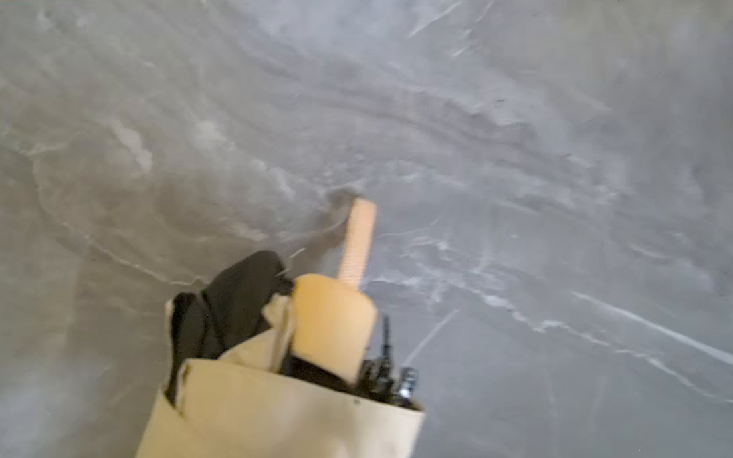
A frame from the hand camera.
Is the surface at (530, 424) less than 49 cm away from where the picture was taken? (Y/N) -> Y
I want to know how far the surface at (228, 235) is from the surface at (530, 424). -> 15.3 cm
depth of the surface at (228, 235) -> 17.6 cm
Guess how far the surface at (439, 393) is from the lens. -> 19.6 cm
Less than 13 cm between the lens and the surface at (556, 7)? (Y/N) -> N
